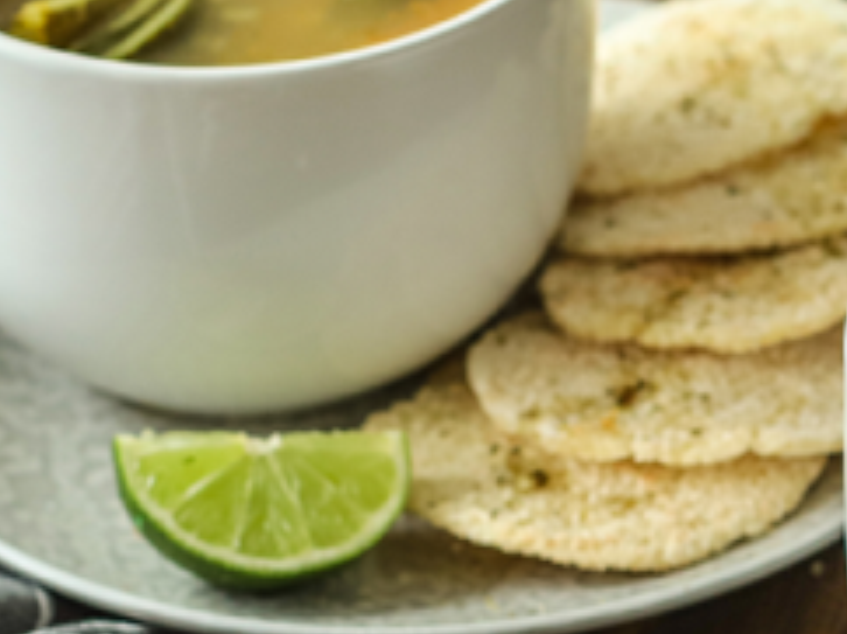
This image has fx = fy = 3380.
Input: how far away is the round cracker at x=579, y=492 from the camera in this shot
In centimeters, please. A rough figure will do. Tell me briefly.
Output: It's 52 cm away.
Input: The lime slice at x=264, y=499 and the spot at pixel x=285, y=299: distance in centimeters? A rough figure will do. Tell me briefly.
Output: 3 cm
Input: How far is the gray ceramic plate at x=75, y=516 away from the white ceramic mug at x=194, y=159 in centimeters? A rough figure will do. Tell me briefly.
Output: It's about 6 cm.
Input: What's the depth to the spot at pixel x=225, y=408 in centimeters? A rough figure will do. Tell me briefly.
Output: Somewhere near 55 cm.
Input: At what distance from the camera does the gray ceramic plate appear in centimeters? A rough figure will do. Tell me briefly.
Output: The depth is 53 cm.
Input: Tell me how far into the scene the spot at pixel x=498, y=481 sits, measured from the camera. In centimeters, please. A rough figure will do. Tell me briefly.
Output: The camera is 53 cm from the spot at pixel x=498, y=481.
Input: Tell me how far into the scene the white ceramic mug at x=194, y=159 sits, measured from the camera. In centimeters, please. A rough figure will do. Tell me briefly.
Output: 51 cm.
